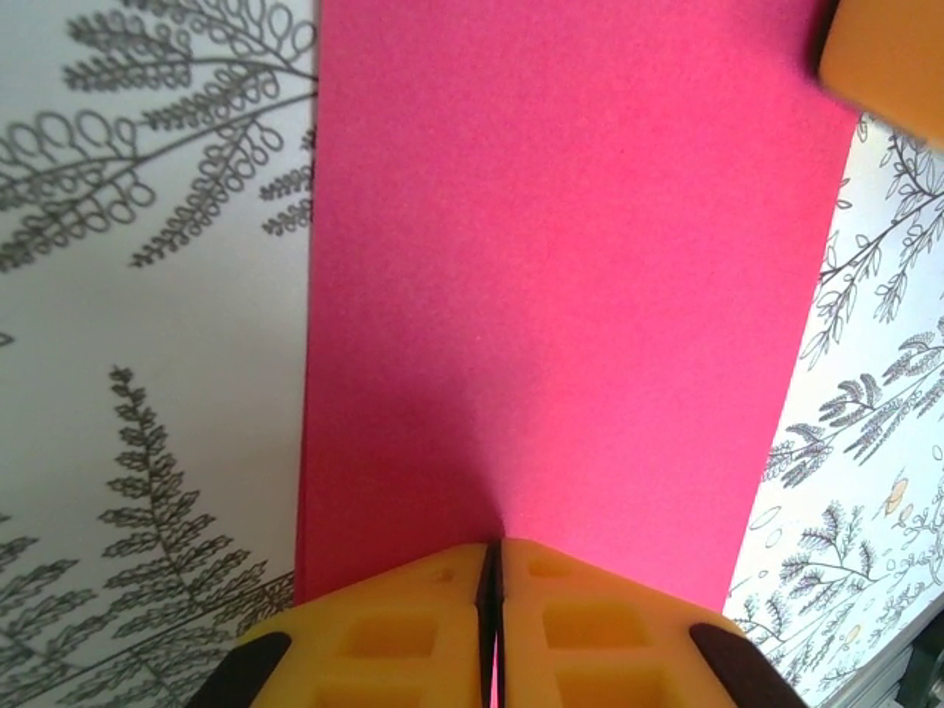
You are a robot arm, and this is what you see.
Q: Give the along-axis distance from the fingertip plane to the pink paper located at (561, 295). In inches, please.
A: 0.2 inches
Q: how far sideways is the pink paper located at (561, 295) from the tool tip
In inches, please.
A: 0.4 inches to the right
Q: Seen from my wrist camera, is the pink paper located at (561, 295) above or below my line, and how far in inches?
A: 1.8 inches up
